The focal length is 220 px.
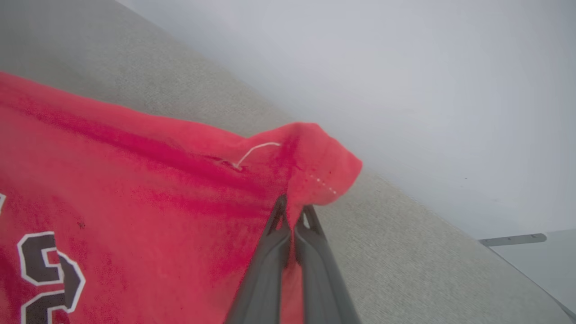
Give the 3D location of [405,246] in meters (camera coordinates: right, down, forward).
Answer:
(0.150, 0.110, 0.280)

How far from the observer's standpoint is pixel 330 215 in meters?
0.272

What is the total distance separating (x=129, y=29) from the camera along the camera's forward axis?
0.338m

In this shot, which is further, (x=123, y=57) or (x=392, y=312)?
(x=123, y=57)

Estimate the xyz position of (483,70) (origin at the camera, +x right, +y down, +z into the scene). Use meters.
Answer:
(0.228, -0.104, 0.250)

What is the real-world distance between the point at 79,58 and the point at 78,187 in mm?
207

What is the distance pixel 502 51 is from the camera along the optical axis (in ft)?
0.743

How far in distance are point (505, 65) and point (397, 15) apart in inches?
5.16

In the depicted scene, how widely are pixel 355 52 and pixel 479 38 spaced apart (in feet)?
0.444

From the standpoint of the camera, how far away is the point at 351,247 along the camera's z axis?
0.262 metres

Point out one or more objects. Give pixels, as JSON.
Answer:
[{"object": "grey ledge", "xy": [513, 239]}]

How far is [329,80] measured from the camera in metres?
0.357

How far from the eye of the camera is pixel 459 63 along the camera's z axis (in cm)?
25.5

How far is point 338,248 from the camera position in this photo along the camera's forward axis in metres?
0.257

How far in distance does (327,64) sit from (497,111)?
23.4 cm

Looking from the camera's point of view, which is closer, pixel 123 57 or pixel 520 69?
pixel 520 69

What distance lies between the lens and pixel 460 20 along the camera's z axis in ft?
0.728
